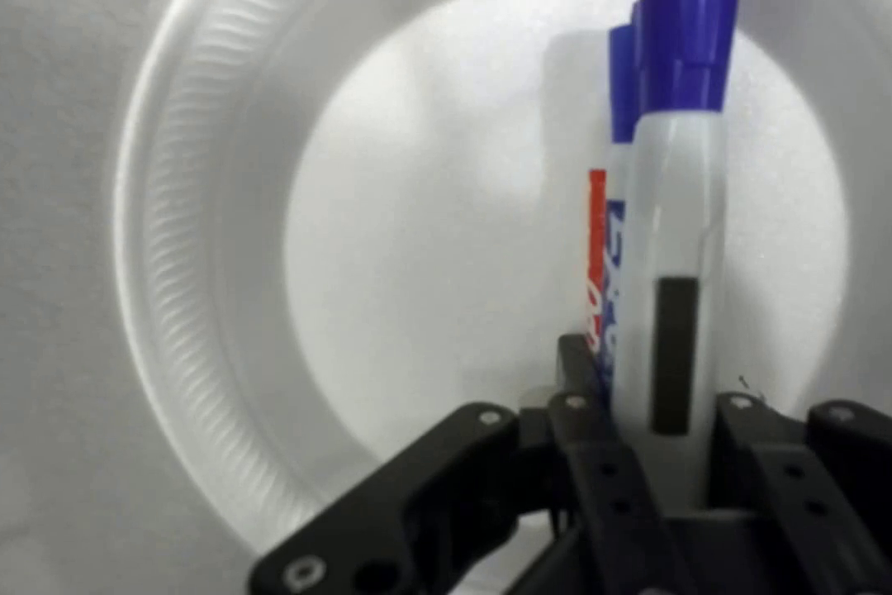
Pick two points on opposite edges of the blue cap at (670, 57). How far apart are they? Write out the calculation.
Real size: about 1.6 cm
Edges: (638, 57), (729, 57)
Size in the image = 729 - 638 = 91 px
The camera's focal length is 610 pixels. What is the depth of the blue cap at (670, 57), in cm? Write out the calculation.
Depth = focal length * real size / size in the image = 610 * 1.6 / 91 = 10.7 cm
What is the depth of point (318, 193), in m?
0.16
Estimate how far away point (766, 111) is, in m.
0.15
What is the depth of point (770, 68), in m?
0.15
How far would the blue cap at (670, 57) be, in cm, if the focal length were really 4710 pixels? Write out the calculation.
Depth = focal length * real size / size in the image = 4710 * 1.6 / 91 = 82.8 cm
